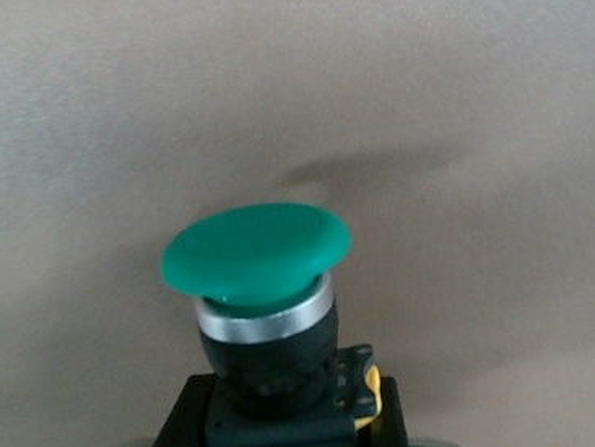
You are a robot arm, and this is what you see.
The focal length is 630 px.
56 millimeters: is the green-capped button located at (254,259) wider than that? no
